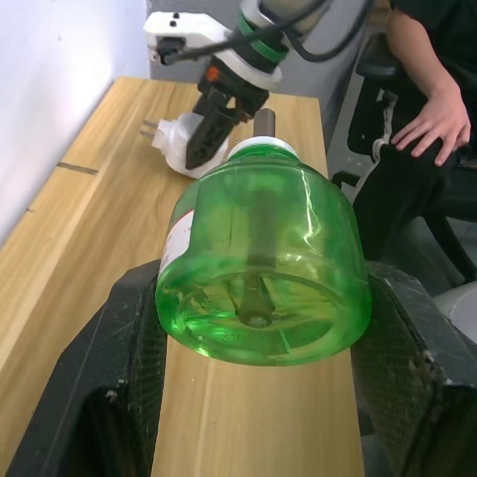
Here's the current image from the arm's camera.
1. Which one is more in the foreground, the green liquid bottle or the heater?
green liquid bottle
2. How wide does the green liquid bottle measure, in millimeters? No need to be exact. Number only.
41
